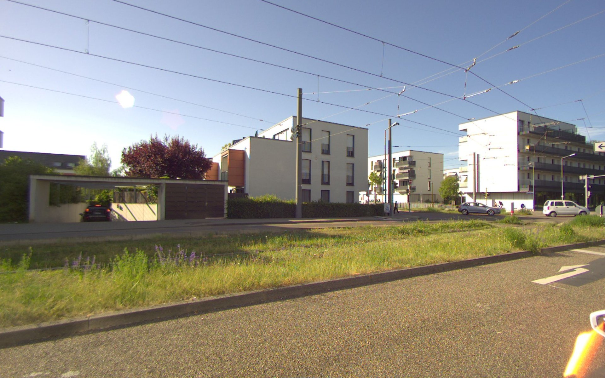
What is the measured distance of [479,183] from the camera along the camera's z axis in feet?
191

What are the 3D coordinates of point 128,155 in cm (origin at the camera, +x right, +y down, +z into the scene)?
(-1721, -337, 3024)

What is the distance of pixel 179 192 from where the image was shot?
2058 centimetres

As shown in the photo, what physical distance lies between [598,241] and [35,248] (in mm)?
17443

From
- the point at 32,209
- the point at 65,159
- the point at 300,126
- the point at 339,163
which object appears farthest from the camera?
the point at 65,159

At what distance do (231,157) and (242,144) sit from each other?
5.66ft

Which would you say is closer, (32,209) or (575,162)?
(32,209)

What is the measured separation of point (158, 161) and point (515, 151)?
5530 centimetres

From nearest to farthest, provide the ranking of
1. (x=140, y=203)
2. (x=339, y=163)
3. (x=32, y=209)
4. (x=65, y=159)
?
1. (x=32, y=209)
2. (x=140, y=203)
3. (x=339, y=163)
4. (x=65, y=159)

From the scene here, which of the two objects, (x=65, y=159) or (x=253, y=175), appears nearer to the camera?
(x=253, y=175)

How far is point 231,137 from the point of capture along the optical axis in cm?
3373

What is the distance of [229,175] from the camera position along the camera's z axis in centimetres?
2719

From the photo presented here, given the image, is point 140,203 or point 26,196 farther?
point 140,203

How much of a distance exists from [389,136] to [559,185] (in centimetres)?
4402

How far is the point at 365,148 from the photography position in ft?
112

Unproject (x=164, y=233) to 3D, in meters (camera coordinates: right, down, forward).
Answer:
(-5.19, 1.52, 11.47)

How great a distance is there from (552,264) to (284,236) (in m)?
7.10

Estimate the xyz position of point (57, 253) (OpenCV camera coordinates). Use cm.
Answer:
(-622, 149, 780)

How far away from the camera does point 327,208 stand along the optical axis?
26.5 meters

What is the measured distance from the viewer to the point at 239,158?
27.6 meters

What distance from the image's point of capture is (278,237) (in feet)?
32.6

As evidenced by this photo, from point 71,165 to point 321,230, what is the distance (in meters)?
51.9

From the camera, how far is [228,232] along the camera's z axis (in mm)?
12606
